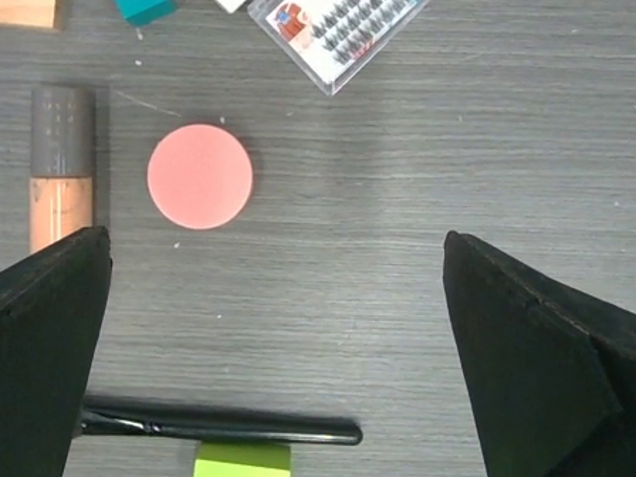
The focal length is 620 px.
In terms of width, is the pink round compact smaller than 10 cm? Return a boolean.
True
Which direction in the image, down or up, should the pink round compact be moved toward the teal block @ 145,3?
Up
